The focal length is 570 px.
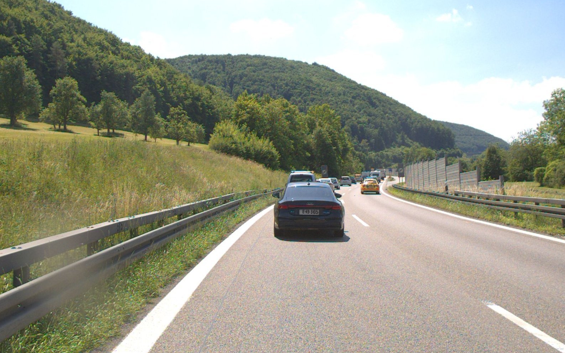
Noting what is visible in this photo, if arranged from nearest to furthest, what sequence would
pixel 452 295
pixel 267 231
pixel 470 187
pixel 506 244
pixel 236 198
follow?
pixel 452 295, pixel 506 244, pixel 267 231, pixel 236 198, pixel 470 187

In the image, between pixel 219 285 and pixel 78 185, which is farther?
pixel 78 185

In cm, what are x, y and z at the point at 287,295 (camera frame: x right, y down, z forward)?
(7, 149, 755)

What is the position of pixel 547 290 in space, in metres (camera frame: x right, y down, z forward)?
(3.76, 1.54, 8.18)

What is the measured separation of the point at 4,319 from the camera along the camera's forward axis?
4.00m

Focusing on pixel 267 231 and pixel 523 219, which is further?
pixel 523 219

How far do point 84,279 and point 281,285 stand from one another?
3.29 m

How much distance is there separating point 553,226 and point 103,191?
1499 centimetres

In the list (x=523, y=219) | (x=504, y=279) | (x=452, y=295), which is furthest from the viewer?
(x=523, y=219)

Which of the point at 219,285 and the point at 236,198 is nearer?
the point at 219,285

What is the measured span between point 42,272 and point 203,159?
46.2 meters

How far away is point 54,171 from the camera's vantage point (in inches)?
768

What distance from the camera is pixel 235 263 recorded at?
34.2 feet

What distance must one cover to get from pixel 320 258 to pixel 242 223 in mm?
8386

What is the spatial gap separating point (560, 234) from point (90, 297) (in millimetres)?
14442

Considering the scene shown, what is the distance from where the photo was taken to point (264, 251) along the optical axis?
12.1m

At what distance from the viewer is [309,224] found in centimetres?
1419

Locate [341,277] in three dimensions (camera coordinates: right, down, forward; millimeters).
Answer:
(927, 1510, 9004)

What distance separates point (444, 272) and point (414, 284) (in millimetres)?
1442

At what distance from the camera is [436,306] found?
7.10 meters

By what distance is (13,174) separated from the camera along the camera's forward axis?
17.1 meters

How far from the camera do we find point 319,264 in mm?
10395

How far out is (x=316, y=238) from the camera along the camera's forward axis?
14.7m
